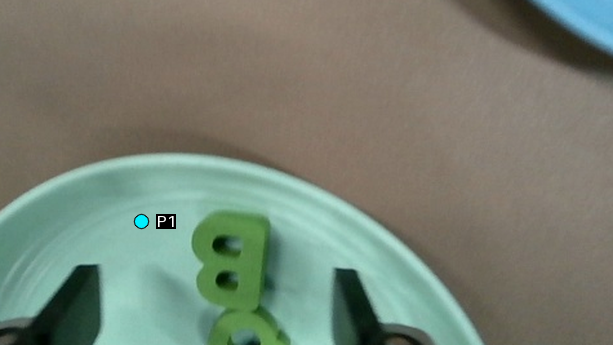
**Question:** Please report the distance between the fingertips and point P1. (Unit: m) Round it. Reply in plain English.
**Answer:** 0.04 m in a straight line.

